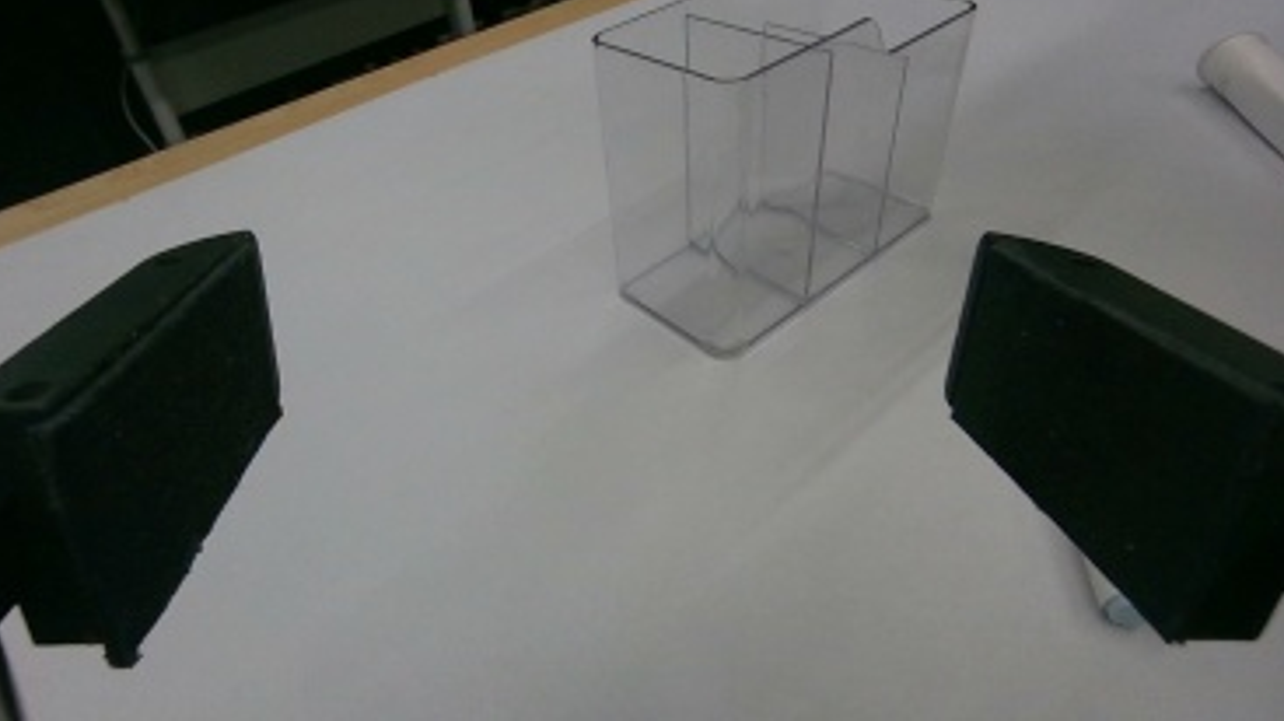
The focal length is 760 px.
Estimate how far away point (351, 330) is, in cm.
30.7
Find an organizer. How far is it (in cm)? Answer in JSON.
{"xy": [778, 82], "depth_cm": 21.0}
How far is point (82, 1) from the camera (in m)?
1.634
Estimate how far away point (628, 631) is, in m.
0.194
